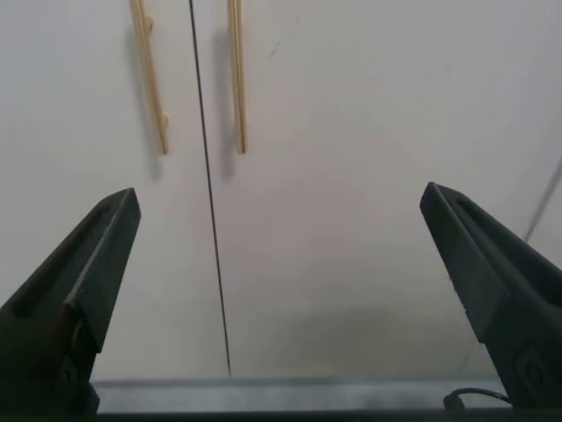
Question: how far the surface at (509, 170) from the surface at (88, 84)
Roughly is fine.
Answer: 470 mm

Question: If I'm looking through this camera, how far away is the surface at (189, 347)? Roughly is fine.
Answer: 630 mm

Question: If you measured straight from the surface at (372, 277) to the surface at (189, 347) with a ruler, what would you get? Roughly is fine.
Answer: 323 mm

Question: How far into the scene is the surface at (139, 155), counting from the camera? Roughly is fine.
Answer: 415 mm

Question: What depth would a depth sensor at the camera report for the surface at (196, 217)? Roughly is fine.
Answer: 470 mm

Question: From this vantage point, how far off is the surface at (31, 79)? Roughly is fine.
Answer: 358 mm

Question: Estimate the true distance between the surface at (196, 217) and the surface at (31, 79). Roughly is fine.
Answer: 224 mm

Question: What's nearer the camera in this picture, the surface at (88, 84) or the surface at (372, 277)?
Answer: the surface at (88, 84)

